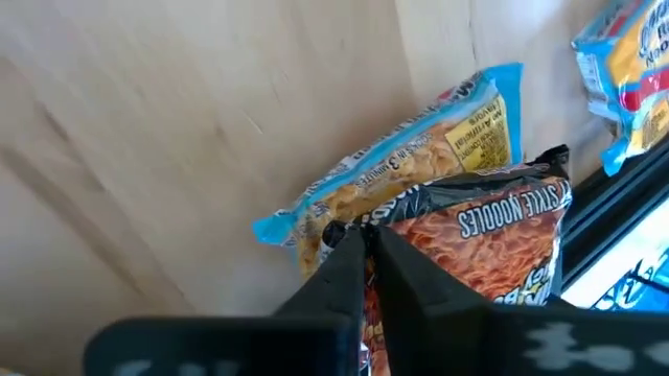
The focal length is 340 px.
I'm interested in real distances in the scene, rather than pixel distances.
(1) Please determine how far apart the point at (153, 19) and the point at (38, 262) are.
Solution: around 9.4 cm
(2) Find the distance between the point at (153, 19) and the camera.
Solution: around 11.3 cm
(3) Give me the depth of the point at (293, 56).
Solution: around 13.8 cm
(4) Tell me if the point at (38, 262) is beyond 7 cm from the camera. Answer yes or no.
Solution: yes
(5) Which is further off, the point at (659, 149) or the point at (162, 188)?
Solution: the point at (659, 149)
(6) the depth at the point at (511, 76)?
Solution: around 14.1 cm
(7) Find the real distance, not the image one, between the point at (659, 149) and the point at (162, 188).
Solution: around 38.9 cm
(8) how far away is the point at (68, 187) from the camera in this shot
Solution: around 11.6 cm
